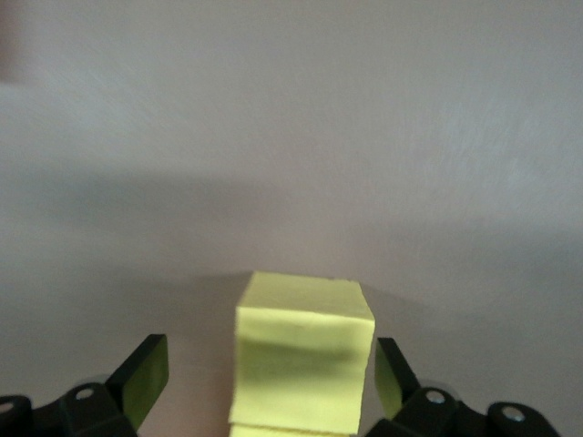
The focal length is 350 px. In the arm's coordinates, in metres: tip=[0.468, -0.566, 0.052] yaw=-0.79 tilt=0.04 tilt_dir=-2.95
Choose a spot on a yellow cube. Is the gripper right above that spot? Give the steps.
Yellow cube: pixel (302, 351)
Where the gripper would land: (272, 355)
Gap right in the image ≈ 0.014 m
Gap up in the image ≈ 0.004 m
Image right, in the arm's axes = (cos(yaw), sin(yaw)) = (cos(-0.79), sin(-0.79)) = (0.704, -0.710)
Image up, in the arm's axes = (-sin(yaw), cos(yaw)) = (0.710, 0.704)
Move = gap right · image right + gap up · image up = 0.014 · (0.704, -0.710) + 0.004 · (0.710, 0.704) = (0.013, -0.007) m
Goal = tip + move = (0.468, -0.566) + (0.013, -0.007) = (0.481, -0.573) m
Length of the move = √(0.013² + (-0.007)²) = 0.015 m
Lined up (within 0.02 m)? 0.015 < 0.02, so yes
